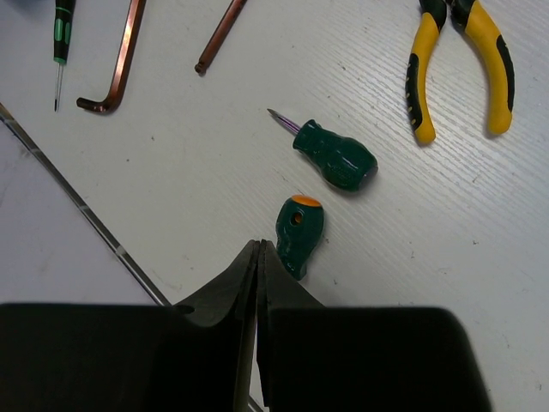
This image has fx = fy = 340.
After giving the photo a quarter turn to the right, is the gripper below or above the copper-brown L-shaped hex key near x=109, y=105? Below
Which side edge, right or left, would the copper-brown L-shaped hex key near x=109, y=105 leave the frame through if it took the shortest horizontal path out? Left
